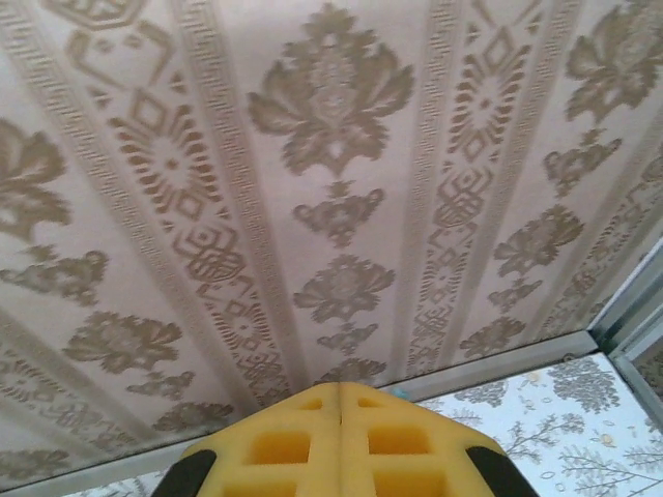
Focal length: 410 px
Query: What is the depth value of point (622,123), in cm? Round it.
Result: 21 cm
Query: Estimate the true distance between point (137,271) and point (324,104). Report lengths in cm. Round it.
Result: 13 cm
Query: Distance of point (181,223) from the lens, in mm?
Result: 190 mm
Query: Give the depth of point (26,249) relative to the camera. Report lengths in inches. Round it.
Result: 7 in
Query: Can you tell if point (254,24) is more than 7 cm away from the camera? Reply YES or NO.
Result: YES
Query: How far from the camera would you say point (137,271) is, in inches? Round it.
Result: 8 in
